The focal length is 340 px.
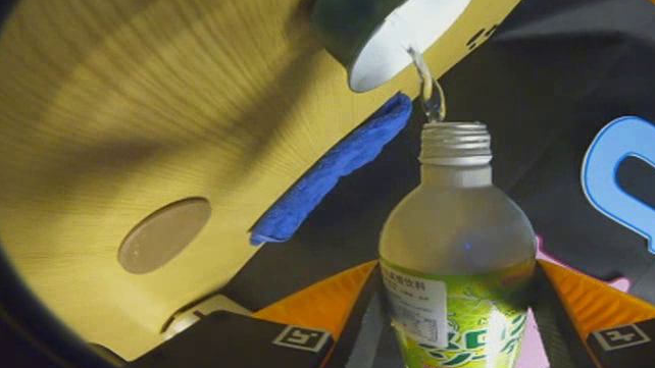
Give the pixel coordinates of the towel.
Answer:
[334,167]

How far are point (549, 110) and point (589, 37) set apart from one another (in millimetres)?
174

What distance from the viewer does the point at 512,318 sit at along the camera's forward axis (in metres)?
0.102

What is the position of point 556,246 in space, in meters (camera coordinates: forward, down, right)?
(0.479, 0.146, 0.402)

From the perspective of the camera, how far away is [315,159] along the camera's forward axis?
428 mm

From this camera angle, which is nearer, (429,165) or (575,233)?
(429,165)

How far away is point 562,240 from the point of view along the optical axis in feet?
1.549

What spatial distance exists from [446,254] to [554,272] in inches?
1.86

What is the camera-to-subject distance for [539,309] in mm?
101

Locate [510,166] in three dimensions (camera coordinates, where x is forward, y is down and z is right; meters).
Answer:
(0.532, -0.032, 0.336)

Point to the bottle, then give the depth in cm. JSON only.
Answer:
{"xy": [456, 249], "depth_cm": 9.8}

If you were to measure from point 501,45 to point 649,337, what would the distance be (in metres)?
0.606

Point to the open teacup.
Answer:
[395, 23]

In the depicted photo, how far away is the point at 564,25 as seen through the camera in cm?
38.4

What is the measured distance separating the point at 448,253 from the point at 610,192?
20.90 inches

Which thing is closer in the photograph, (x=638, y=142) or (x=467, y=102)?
(x=638, y=142)

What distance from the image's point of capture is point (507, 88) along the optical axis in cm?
50.3

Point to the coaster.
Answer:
(163, 233)

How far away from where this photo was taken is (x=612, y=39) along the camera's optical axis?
0.329 m

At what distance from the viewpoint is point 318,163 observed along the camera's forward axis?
430 mm

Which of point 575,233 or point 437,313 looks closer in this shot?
point 437,313
